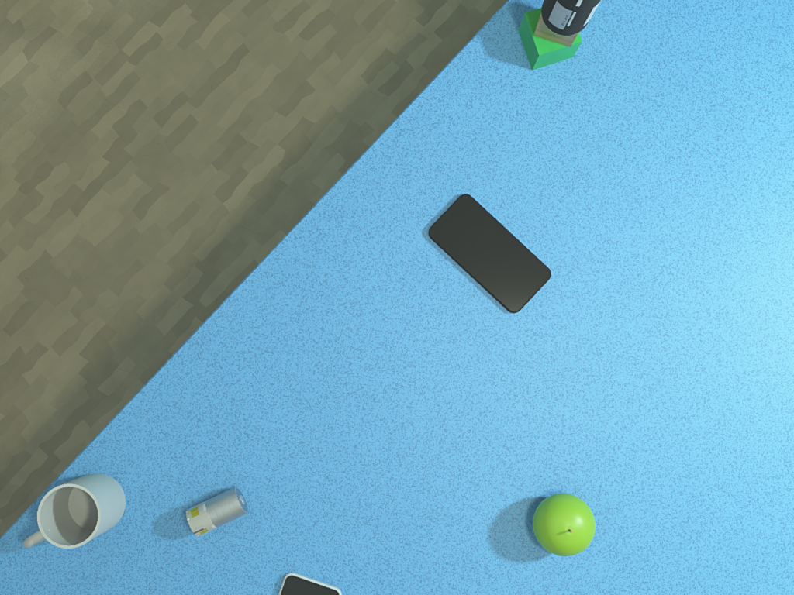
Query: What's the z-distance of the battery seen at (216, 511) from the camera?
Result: Somewhere near 95.6 centimetres.
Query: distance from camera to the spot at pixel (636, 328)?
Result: It's roughly 100.3 centimetres from the lens.
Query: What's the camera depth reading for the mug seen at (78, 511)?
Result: That's 98.5 centimetres.
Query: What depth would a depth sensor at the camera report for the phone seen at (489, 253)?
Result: Its depth is about 100.0 centimetres.
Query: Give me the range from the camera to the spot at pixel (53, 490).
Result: Close to 90.9 centimetres.
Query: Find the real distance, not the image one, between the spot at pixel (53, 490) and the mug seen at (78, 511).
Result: That's roughly 8.6 centimetres.
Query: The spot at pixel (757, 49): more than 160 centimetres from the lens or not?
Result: no
